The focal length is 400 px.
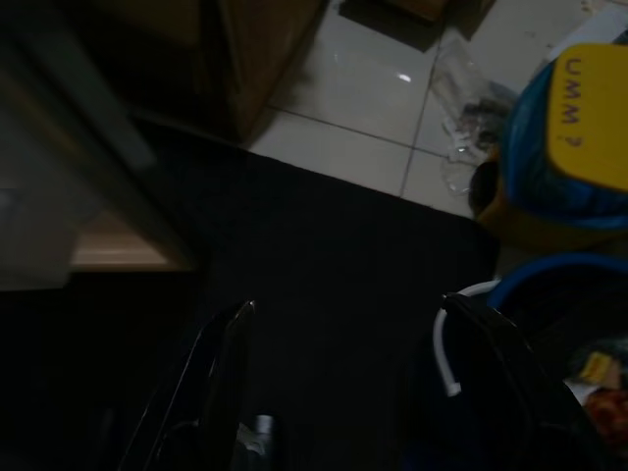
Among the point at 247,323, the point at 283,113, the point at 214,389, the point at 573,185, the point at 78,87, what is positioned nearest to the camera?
the point at 214,389

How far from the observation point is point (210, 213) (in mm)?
516

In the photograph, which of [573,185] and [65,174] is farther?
[573,185]

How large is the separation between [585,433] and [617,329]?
12.52 inches

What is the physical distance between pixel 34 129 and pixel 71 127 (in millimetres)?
16

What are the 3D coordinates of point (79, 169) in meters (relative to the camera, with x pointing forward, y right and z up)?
(0.228, -0.136, 0.036)

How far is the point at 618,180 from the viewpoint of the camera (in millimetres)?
334

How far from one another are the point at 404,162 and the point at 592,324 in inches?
13.76

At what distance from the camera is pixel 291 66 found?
2.063ft

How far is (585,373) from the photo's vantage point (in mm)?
313

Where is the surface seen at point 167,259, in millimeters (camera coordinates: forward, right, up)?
(426, -157, -31)

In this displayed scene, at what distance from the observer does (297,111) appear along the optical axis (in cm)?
60.5

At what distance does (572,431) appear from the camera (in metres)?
0.06

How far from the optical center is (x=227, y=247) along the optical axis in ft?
1.64

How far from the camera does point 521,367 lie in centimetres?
7.4

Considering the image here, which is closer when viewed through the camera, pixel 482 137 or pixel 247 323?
pixel 247 323

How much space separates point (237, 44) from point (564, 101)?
0.32 meters
